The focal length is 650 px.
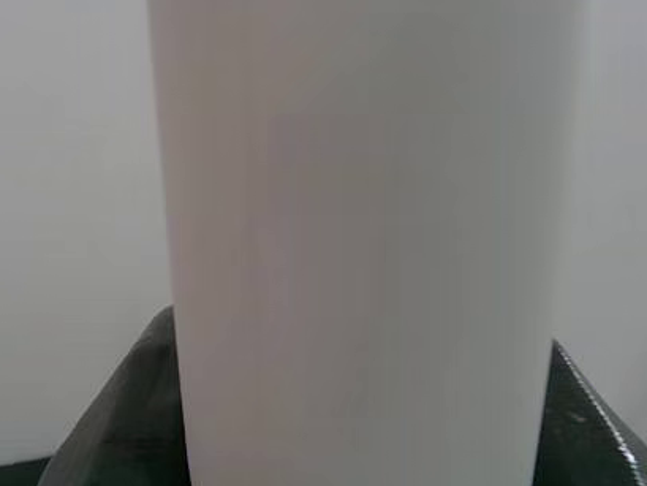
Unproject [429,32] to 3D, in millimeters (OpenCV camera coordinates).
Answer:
(9, -17, 54)

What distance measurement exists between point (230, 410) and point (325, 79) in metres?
0.03

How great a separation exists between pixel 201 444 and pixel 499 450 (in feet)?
0.09

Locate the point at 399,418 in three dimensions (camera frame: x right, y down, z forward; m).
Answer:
(0.006, 0.015, 0.053)

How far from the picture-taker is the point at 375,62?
0.178ft

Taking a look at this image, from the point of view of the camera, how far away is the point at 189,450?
5.9 centimetres

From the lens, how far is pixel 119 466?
55mm

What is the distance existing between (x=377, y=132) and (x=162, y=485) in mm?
36

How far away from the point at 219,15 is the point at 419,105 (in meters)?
0.02

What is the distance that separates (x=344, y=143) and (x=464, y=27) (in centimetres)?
1.3

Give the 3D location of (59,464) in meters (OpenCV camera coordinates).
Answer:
(-0.025, 0.021, 0.058)

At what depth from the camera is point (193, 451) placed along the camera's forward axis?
58 millimetres

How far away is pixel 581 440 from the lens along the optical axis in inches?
2.41

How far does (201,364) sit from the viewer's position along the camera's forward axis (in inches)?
2.20

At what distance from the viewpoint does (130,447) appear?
0.189ft

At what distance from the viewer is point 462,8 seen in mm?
55

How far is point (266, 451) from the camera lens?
0.05 metres
